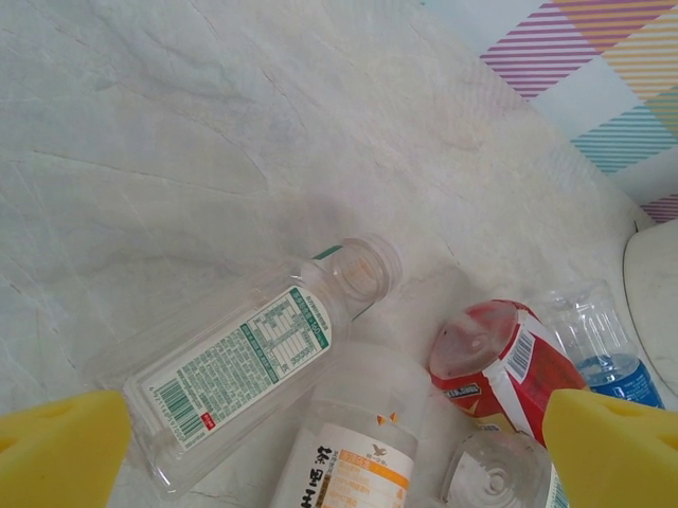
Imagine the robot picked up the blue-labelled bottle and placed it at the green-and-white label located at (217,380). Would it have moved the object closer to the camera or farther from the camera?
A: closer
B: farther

A

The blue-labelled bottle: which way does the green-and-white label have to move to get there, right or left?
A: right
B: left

A

